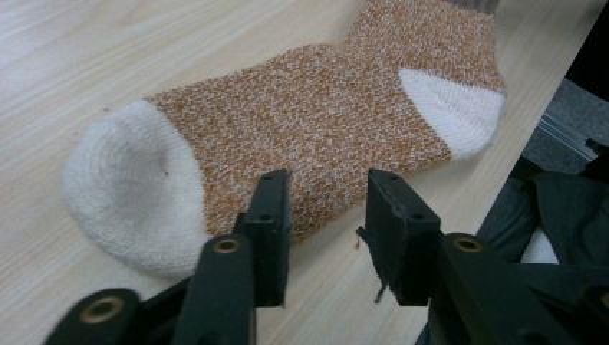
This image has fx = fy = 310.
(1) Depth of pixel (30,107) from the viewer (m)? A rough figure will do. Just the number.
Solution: 0.16
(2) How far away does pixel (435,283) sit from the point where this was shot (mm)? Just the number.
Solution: 74
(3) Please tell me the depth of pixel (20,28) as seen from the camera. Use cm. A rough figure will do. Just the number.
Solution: 18
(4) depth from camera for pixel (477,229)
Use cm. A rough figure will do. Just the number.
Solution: 18
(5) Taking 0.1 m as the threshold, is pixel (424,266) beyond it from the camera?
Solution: no
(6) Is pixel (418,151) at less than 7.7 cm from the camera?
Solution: no
